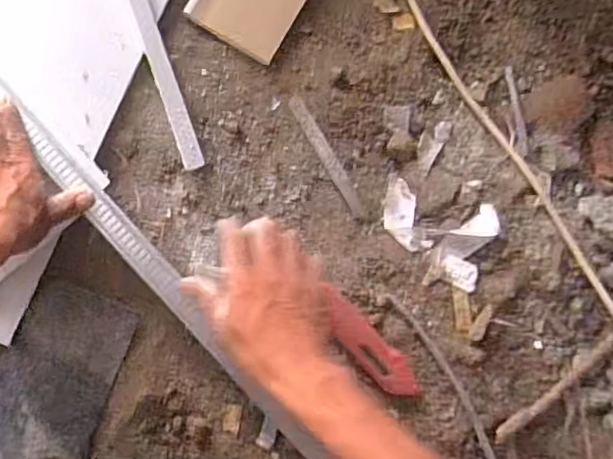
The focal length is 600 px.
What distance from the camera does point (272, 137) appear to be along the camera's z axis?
60.5 cm

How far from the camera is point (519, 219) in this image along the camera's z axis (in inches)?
26.41

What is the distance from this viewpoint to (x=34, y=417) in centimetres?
52.4

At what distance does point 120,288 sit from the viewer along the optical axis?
0.548 meters

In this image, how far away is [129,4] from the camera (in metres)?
0.544

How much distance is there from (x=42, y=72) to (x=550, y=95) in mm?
532

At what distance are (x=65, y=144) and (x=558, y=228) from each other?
1.634 ft

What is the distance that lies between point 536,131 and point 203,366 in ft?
1.389

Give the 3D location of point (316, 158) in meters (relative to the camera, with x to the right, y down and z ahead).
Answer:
(0.005, -0.073, 0.619)

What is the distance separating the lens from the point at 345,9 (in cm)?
63.5

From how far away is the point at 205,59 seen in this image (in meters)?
0.581

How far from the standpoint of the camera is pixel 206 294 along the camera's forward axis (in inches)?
19.22

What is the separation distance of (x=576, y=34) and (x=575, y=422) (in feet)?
1.333

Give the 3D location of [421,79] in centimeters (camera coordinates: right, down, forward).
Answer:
(11.5, -16.1, 66.5)

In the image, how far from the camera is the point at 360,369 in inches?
24.30

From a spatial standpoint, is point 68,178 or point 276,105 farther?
point 276,105

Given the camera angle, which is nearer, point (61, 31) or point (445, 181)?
point (61, 31)

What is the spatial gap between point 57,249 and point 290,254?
8.68 inches

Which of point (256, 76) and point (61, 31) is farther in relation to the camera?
point (256, 76)

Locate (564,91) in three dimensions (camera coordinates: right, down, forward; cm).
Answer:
(26.5, -15.1, 70.6)

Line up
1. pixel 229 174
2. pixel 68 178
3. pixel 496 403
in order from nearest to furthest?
pixel 68 178, pixel 229 174, pixel 496 403

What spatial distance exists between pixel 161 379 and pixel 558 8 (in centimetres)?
58.0

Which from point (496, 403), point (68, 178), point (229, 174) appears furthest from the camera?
point (496, 403)
